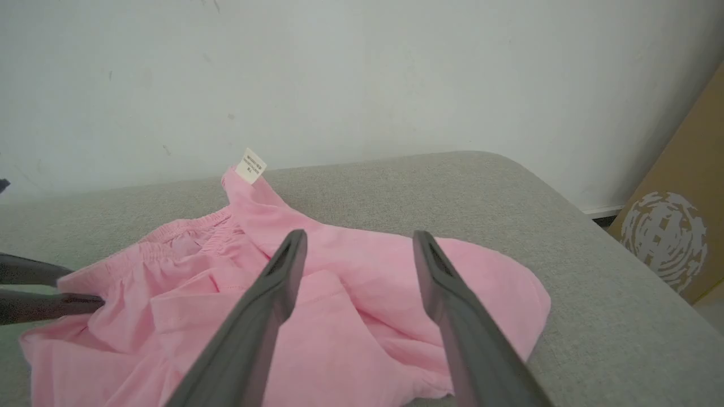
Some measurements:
farther from lens, the white wall seen at (362, 74) or the point at (655, 204): the point at (655, 204)
the point at (430, 252) depth (from camera): 9 cm
the point at (583, 17) z-depth: 43 cm
